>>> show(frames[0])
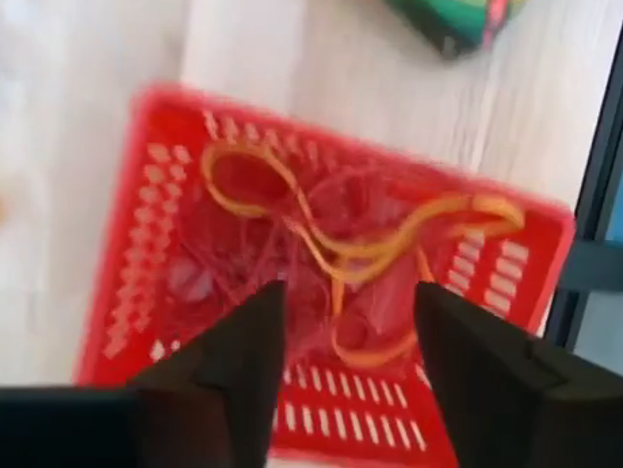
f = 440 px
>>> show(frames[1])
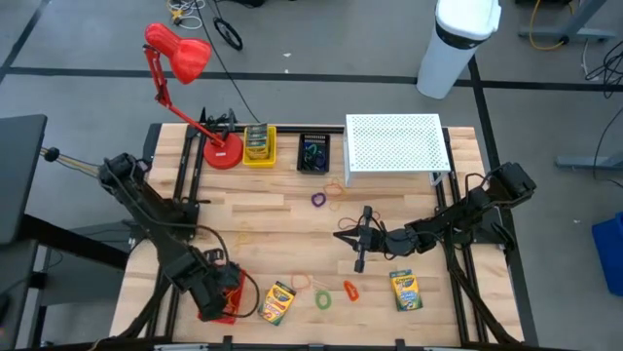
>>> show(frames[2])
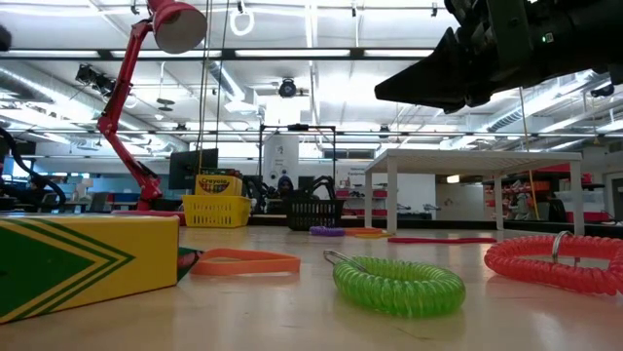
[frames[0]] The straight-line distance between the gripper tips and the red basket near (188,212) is 0.10m.
